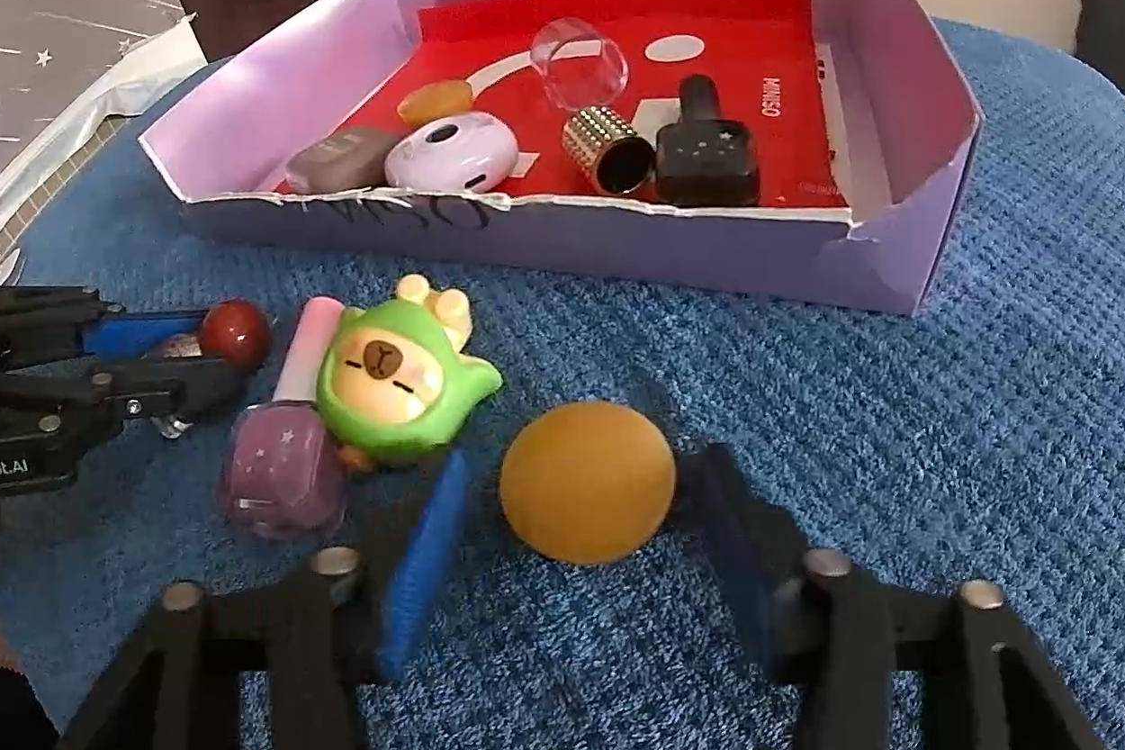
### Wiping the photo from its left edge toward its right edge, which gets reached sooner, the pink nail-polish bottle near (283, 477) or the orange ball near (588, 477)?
the pink nail-polish bottle

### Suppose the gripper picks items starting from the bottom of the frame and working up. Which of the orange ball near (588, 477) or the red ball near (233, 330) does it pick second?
the red ball

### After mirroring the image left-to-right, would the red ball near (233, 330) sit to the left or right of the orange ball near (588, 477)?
right

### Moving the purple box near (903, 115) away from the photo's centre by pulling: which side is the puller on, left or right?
right

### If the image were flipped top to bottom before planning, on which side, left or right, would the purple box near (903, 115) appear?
right

